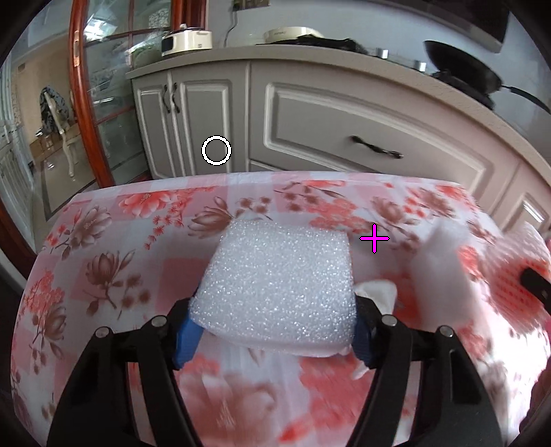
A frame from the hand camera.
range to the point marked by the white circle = 72.1cm.
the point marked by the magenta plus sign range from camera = 21.1cm.
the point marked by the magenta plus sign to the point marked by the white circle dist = 66.8cm.
